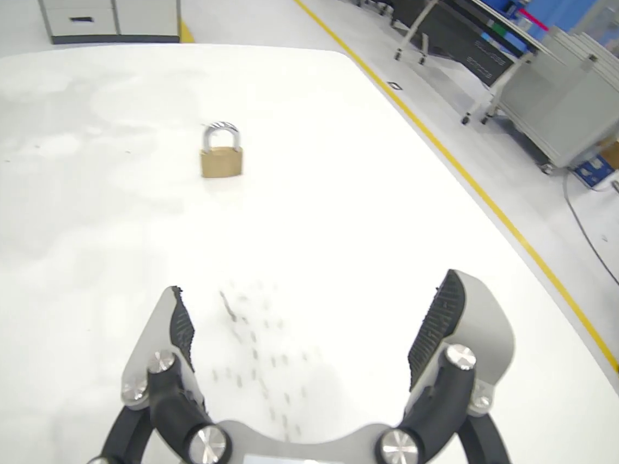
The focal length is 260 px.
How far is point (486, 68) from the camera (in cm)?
225.8
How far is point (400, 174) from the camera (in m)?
0.366
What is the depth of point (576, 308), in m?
1.499
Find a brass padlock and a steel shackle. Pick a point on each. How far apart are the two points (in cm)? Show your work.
Brass padlock: pixel (218, 161), depth: about 27.2 cm
Steel shackle: pixel (211, 129), depth: about 25.3 cm
Gap in the image plane: about 2.4 cm
Depth gap = 27.2 - 25.3 = 1.9 cm
Straight-line distance = sqrt(gap in the image plane^2 + depth gap^2) = sqrt(2.4^2 + 1.9^2) = 3.1 cm
